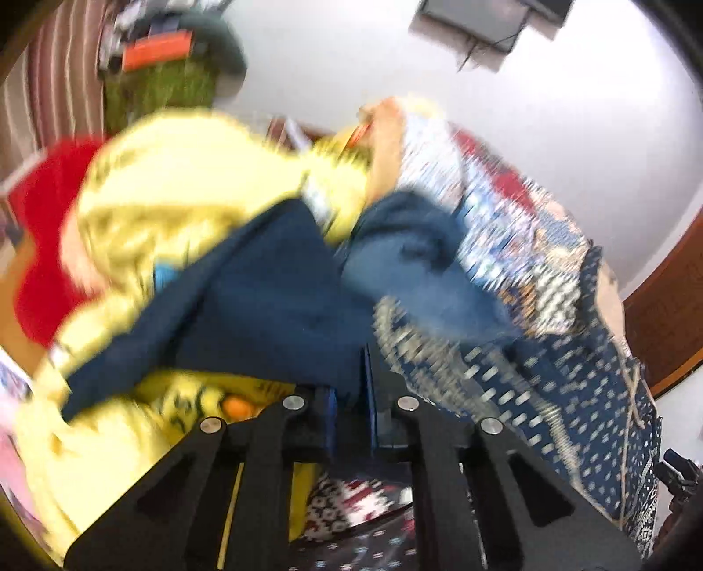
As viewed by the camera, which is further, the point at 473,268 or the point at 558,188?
the point at 558,188

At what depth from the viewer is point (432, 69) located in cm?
81.1

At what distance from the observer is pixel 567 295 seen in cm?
31.5

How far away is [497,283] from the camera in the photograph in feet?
1.132

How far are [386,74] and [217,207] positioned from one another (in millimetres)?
1113

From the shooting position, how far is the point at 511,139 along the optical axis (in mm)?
953

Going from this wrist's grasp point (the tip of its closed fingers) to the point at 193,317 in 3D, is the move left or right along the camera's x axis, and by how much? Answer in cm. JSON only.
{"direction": "left", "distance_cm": 6.9}

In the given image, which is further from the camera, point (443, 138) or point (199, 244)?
point (443, 138)

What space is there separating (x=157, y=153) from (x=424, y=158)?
287 mm

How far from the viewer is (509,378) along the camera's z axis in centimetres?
20.3

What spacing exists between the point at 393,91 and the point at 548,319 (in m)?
1.067

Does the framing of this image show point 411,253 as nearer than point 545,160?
Yes

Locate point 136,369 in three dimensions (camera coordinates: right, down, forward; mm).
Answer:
(-101, 40, 92)

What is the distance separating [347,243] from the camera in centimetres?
23.5

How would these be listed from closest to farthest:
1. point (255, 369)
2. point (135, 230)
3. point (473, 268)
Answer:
1. point (255, 369)
2. point (135, 230)
3. point (473, 268)

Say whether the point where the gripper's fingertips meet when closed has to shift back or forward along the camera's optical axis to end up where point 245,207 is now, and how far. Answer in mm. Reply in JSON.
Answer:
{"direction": "forward", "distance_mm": 22}

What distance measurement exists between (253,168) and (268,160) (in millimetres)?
16

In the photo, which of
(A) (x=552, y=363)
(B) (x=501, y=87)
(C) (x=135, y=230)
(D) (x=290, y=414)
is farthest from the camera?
(B) (x=501, y=87)

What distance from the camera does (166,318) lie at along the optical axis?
99 millimetres

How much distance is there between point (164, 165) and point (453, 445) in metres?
0.206

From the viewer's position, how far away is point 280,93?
96.8 centimetres

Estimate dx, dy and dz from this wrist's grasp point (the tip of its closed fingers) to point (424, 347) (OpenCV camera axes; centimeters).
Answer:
(5.8, 1.7, 7.9)

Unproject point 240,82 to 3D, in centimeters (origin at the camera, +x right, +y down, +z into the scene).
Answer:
(-52.3, -94.3, 91.8)

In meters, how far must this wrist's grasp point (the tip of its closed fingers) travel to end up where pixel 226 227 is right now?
0.105

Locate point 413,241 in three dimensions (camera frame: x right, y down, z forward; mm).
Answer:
(57, -39, 243)

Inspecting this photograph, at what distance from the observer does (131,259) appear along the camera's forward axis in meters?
0.135

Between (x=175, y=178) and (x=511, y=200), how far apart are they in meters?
0.500
